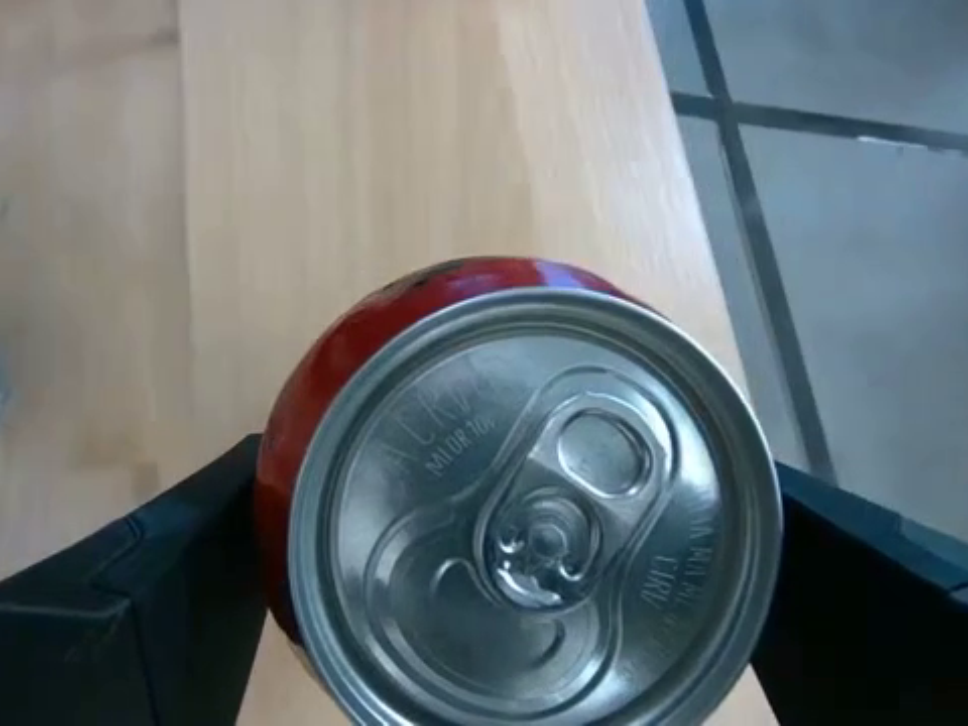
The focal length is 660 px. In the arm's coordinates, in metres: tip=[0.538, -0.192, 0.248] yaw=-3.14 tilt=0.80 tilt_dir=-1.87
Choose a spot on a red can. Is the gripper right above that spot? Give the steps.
Red can: at (497, 495)
Going straight down, the gripper lands at: (508, 467)
Gap right in the image: about -0.014 m
Gap up in the image: about -0.011 m
Image right, in the arm's axes = (cos(yaw), sin(yaw)) = (cos(-3.14), sin(-3.14)) = (-1.000, -0.002)
Image up, in the arm's axes = (-sin(yaw), cos(yaw)) = (0.002, -1.000)
Move = gap right * image right + gap up * image up = -0.014 * (-1.000, -0.002) + (-0.011) * (0.002, -1.000) = (0.014, 0.011) m
Goal = tip + move = (0.538, -0.192) + (0.014, 0.011) = (0.552, -0.181) m
Distance to move = sqrt(0.014^2 + 0.011^2) = 0.018 m
Lined up (within 0.02 m)? 0.018 < 0.02, so yes
